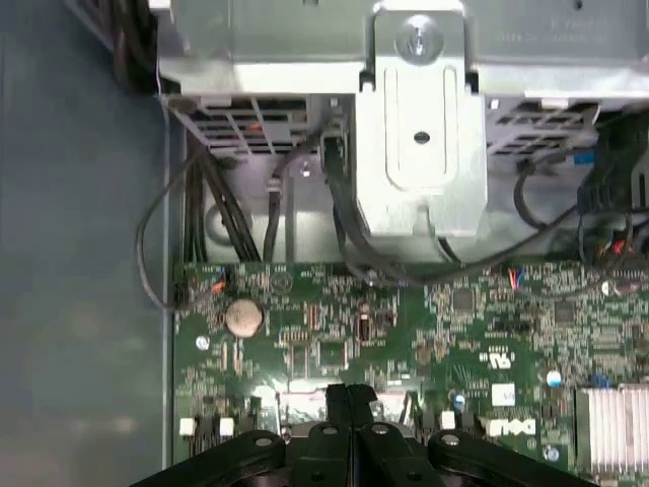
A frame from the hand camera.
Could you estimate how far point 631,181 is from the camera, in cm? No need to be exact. about 15cm
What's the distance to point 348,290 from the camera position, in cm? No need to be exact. about 23cm
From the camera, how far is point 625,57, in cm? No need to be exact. about 15cm
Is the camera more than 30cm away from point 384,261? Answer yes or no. no
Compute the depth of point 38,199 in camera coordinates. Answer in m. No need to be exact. about 0.12m
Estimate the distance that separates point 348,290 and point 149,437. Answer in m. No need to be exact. about 0.13m
